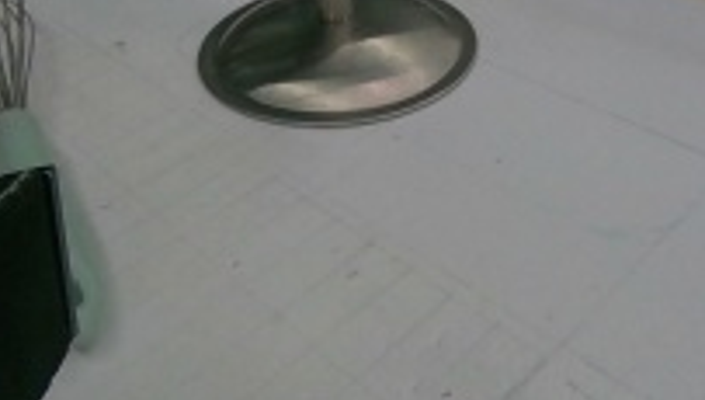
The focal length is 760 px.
depth of the point at (272, 15)
A rough figure will do. -> Around 42cm.
Depth to the point at (296, 332), please. A rough figure will do. -> Around 26cm.
If I'm looking through this camera, how far away is the point at (665, 318)? A rough figure will do. -> Around 25cm.
So how far away from us is the point at (342, 95) in this picture? A rough figure will do. -> Around 36cm.
